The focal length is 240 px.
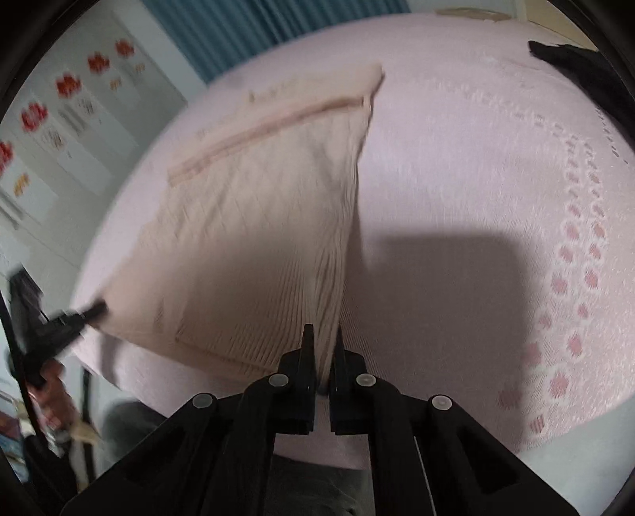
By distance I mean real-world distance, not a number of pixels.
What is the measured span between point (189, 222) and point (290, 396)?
26.4 centimetres

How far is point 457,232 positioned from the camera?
0.477 ft

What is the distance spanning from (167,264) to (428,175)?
11.15 inches

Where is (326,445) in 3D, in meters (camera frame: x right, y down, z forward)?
(0.002, 0.100, 0.115)

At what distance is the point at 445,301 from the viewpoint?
0.423 feet

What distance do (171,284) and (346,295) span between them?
0.602 feet

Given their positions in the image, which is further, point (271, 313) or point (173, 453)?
point (271, 313)

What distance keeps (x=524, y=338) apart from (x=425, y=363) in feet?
0.202

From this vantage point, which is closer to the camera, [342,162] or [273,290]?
[273,290]

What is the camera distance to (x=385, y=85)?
0.927 ft

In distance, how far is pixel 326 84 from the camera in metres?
0.301

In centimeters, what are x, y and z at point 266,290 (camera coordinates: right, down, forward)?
(-4.0, 1.4, 17.1)

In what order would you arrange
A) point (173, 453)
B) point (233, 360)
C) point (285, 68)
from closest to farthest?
1. point (173, 453)
2. point (233, 360)
3. point (285, 68)

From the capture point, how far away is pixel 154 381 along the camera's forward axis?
18.8 centimetres

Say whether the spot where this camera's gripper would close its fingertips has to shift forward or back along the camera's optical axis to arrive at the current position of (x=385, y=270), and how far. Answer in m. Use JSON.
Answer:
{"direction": "forward", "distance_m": 0.025}

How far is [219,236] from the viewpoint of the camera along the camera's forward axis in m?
0.224

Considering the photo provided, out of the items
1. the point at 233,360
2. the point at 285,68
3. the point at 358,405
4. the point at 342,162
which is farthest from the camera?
the point at 285,68

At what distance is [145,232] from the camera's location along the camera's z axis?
33.7 cm

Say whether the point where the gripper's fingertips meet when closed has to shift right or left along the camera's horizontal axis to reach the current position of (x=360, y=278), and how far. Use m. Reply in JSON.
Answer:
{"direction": "right", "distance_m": 0.024}

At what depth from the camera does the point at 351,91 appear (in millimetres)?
260

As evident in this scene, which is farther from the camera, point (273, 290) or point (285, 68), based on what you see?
point (285, 68)

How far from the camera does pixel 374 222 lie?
0.175 metres

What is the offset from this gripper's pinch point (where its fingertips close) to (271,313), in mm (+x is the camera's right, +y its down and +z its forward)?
(-35, -8, 30)

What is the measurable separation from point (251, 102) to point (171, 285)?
1.321 ft

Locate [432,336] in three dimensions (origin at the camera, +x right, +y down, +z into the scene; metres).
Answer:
(0.061, 0.036, 0.123)

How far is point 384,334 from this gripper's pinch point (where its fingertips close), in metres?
0.035

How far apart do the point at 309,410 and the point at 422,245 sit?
12.4 cm
